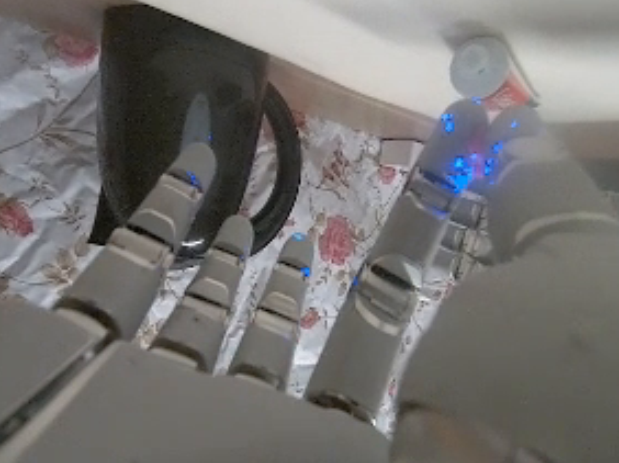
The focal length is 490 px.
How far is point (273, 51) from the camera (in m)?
0.43
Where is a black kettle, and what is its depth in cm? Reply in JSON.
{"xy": [187, 91], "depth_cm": 42.0}
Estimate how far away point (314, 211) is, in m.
0.81
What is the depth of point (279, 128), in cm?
53.4
